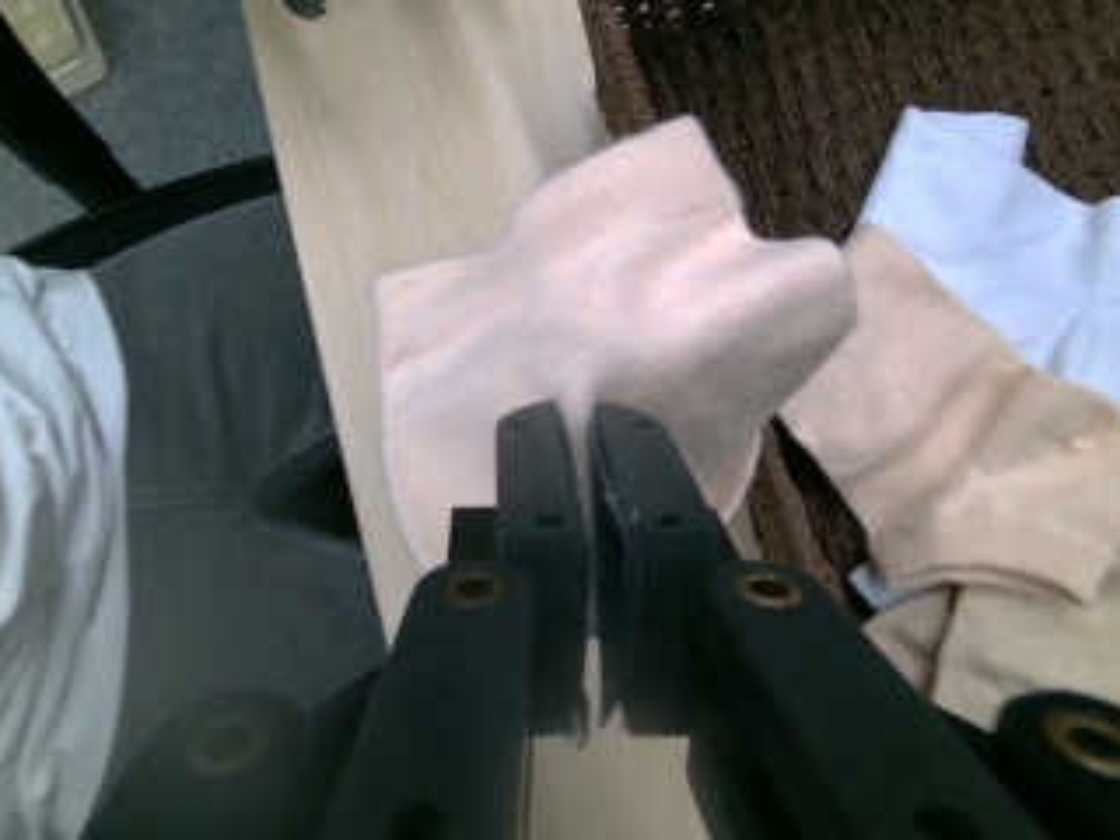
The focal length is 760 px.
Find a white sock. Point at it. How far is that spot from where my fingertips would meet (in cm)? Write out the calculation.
Where the fingertips would meet: at (566, 463), depth ≈ 11.2 cm
White sock: at (1065, 264), depth ≈ 28.4 cm
Ahead = object depth − fingertip depth = 28.4 − 11.2 = 17.2 cm
Right of the fingertips ≈ 20.1 cm
Down from the fingertips ≈ -6.5 cm
Total distance = √(ahead² + right² + down²) = √(17.2² + 20.1² + (-6.5)²) = 27.2 cm
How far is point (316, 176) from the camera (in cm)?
37.7
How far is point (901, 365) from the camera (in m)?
0.27
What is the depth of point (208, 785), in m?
0.05
